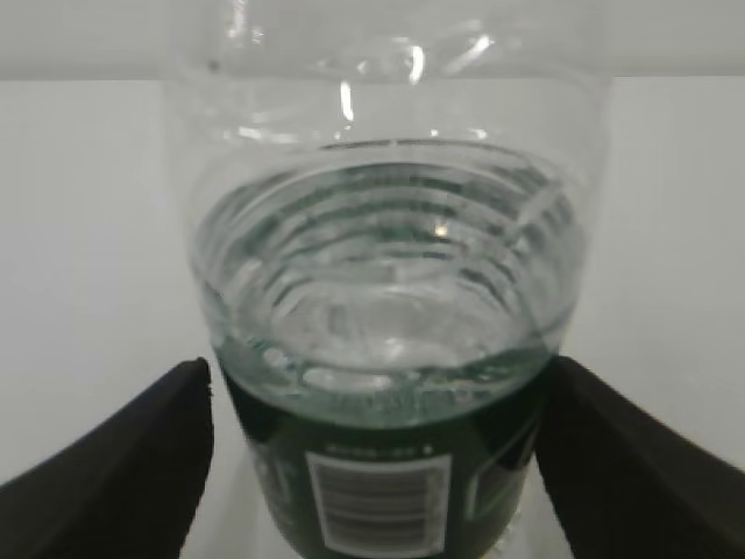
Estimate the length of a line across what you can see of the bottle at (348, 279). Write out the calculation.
Real size ~ 14.1 cm
Opposite edges: (196, 279), (579, 279)
Apparent size = 579 - 196 = 383 px
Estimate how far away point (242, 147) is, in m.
0.293
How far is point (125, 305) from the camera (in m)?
0.205
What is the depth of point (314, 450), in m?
0.080
